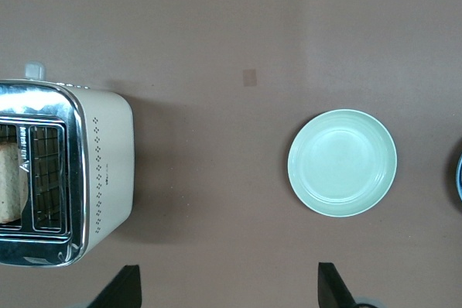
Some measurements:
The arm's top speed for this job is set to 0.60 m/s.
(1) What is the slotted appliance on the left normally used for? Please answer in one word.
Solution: Toasting
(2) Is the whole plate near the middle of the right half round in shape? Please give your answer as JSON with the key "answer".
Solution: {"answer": "yes"}
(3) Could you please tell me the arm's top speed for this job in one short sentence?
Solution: The arm's top speed is 0.60 m/s.
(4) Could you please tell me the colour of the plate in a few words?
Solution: Pale mint green
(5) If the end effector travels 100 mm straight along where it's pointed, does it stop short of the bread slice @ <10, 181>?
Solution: Yes
